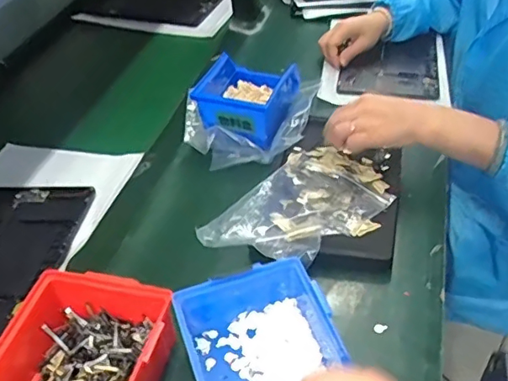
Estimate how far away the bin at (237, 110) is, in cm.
72.5
